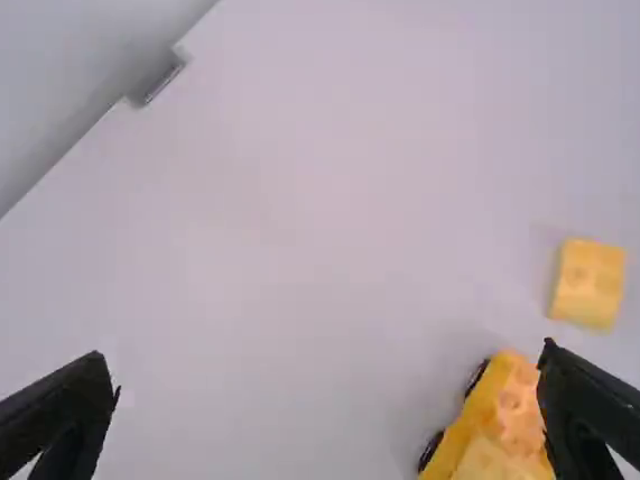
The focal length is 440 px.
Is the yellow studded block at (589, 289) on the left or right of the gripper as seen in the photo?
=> right
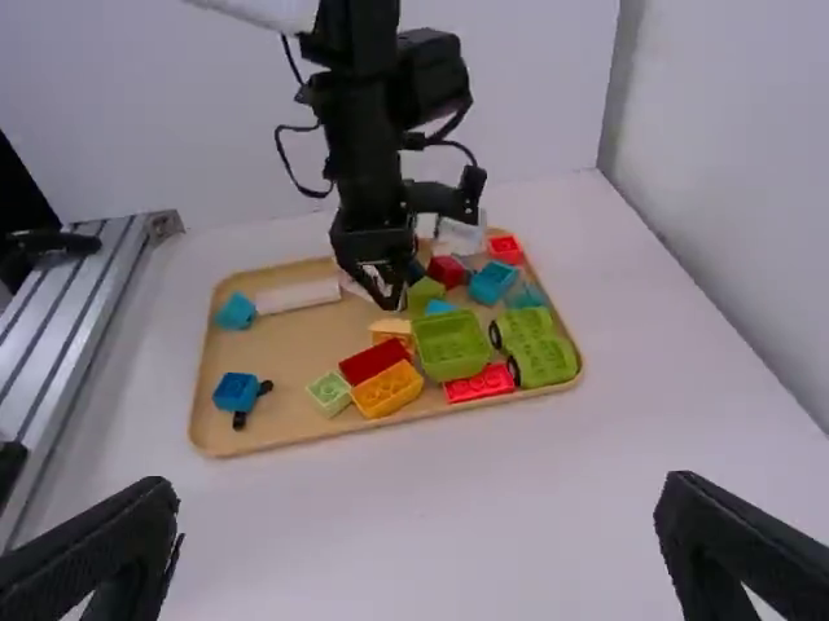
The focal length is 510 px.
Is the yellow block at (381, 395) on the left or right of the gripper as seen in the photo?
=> left
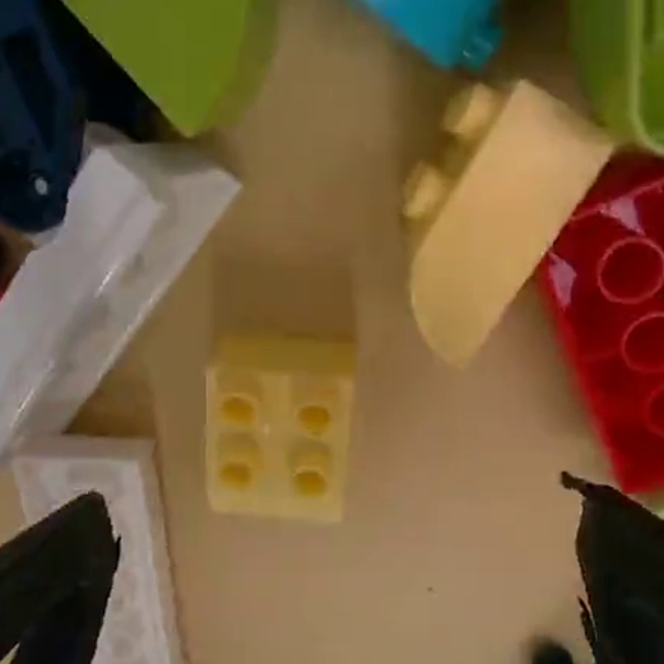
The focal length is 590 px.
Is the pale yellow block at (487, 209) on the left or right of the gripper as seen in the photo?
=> right
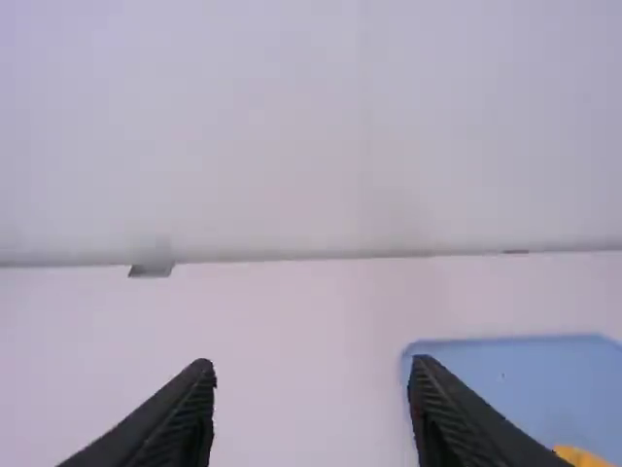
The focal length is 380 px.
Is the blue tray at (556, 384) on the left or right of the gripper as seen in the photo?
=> right
